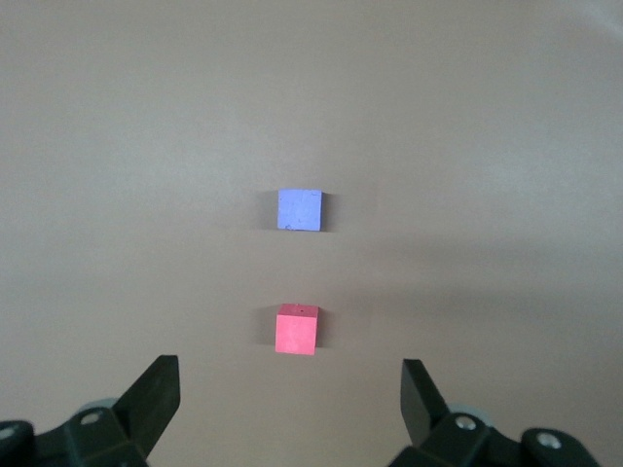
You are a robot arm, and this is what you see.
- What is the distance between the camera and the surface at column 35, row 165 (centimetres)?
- 61.6 centimetres, roughly.
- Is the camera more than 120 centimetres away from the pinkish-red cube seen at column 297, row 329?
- nope
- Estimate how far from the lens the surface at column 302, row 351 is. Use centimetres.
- Estimated at 57.0 centimetres.
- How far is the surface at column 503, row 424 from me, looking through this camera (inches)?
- It's 24.6 inches away.
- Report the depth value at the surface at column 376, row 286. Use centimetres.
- About 61.3 centimetres.
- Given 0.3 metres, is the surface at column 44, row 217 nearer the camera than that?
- nope
